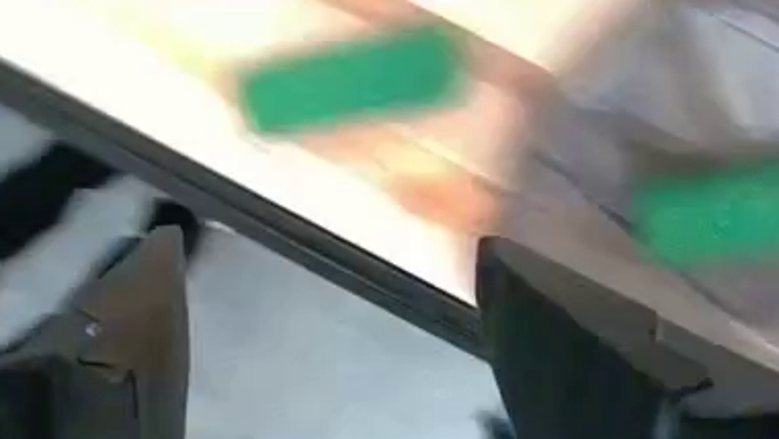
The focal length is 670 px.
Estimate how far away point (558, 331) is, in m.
0.079
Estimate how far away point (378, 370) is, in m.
1.102
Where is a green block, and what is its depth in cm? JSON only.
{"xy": [388, 76], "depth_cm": 22.0}
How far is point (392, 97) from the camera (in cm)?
22.2
